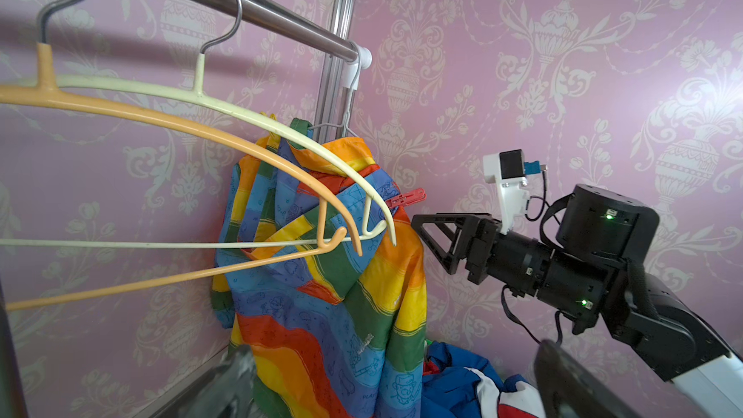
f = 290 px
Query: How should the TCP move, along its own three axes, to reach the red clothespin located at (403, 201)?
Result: 1.0cm to the right; 9.4cm down; 27.4cm forward
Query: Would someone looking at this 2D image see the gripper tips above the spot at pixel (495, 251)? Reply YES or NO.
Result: NO
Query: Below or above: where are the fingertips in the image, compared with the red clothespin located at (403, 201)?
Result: below
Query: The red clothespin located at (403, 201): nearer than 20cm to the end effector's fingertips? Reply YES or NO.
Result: NO
